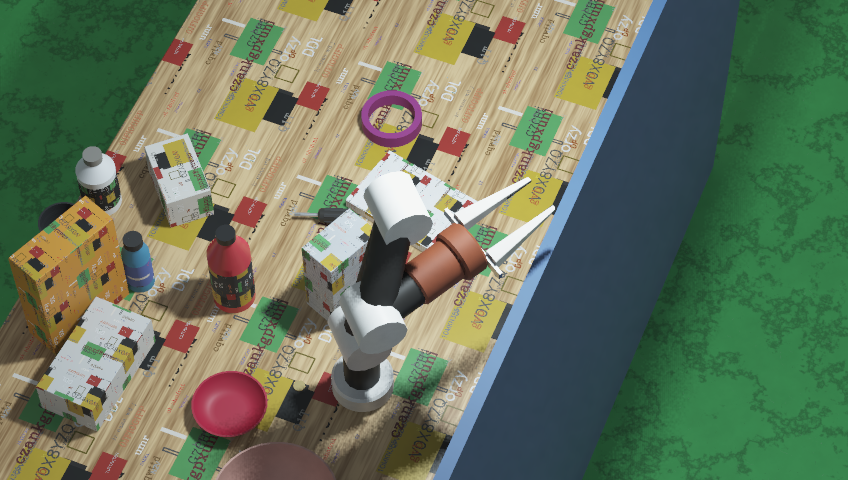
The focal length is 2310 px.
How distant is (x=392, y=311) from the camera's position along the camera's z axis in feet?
10.322

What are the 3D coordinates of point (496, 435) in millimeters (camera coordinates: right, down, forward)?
(105, 282, 3340)

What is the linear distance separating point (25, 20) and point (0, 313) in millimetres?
756

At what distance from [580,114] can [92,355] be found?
2.938ft

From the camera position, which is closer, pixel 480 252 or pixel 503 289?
pixel 480 252

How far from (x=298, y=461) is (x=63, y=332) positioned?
424mm

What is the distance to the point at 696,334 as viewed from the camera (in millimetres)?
4594

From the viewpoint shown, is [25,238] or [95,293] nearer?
[95,293]

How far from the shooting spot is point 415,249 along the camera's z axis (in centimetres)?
361.8

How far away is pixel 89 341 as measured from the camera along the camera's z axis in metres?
3.456

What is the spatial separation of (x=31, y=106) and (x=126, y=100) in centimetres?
20.2

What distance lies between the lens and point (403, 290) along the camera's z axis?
10.373 feet

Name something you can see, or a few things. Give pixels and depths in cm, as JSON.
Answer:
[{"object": "screwdriver", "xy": [324, 214], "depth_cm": 362.8}, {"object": "bottle", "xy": [230, 271], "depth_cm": 345.9}]

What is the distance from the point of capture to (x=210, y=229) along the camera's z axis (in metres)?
3.643

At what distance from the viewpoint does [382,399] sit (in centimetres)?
344.3

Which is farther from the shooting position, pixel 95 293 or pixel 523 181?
pixel 95 293

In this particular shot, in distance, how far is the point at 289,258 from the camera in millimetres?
3611

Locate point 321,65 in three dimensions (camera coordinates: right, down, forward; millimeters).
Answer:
(-169, -288, 3823)
